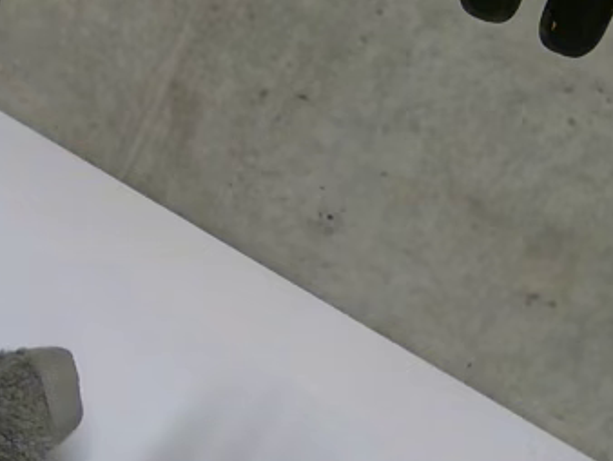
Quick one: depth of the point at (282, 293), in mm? 692 millimeters
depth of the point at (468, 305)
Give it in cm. 68.6 centimeters
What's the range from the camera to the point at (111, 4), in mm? 696 millimeters
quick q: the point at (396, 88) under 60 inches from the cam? yes
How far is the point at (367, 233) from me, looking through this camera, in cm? 69.2 centimeters
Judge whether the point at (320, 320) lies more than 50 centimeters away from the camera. yes
